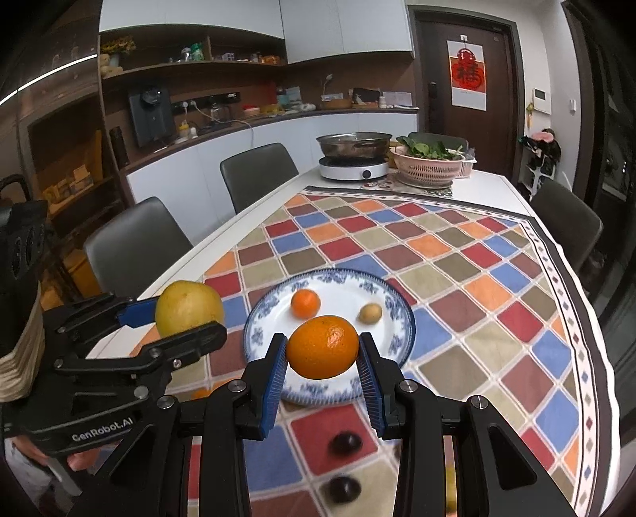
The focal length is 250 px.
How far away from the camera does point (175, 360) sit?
0.336ft

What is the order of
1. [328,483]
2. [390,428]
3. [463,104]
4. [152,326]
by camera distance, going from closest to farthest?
1. [390,428]
2. [328,483]
3. [152,326]
4. [463,104]

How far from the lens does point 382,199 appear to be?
2.075ft

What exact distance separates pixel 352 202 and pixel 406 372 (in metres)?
0.491

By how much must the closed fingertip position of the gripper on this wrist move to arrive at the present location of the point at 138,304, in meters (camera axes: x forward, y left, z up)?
(0.008, 0.131, 0.015)

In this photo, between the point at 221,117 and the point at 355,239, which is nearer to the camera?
the point at 355,239

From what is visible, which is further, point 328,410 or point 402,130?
point 402,130

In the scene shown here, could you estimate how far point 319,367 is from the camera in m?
0.107

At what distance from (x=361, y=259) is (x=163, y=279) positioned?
0.412 m

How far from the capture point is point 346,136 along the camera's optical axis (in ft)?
2.718

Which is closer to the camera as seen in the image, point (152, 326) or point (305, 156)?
point (152, 326)

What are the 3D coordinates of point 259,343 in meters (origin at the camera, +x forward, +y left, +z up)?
(0.292, 0.078, -0.087)

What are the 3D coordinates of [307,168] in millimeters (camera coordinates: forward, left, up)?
(1848, 119, 853)

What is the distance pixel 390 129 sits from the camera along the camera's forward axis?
158.3 cm

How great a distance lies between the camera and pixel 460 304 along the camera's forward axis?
1.029ft

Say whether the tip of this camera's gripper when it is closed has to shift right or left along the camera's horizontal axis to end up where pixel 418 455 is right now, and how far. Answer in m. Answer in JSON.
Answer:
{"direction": "right", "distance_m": 0.024}

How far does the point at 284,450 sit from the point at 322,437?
0.041 meters

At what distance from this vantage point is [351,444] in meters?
0.175

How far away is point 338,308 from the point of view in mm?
334

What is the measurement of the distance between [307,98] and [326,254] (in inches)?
84.08

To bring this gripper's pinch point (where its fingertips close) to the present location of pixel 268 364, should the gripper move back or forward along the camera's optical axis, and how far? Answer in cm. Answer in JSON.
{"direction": "back", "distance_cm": 3.5}

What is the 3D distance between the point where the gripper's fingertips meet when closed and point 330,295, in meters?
0.226

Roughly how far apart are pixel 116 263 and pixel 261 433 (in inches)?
34.45

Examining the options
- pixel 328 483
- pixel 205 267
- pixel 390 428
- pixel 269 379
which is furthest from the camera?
pixel 205 267

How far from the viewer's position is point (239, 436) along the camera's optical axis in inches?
2.46

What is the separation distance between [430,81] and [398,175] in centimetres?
169.8

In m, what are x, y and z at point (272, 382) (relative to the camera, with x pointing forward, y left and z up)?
(0.085, 0.019, -0.041)
